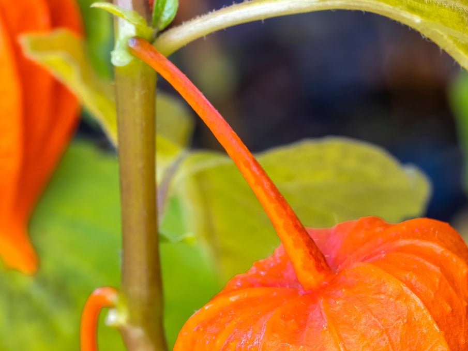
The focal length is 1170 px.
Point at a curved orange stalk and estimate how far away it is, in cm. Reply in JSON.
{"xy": [250, 171], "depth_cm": 15.3}
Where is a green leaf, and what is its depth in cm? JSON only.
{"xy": [303, 184], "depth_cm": 20.8}
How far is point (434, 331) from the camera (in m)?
0.150
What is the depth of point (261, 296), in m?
0.160
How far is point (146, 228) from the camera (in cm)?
16.6
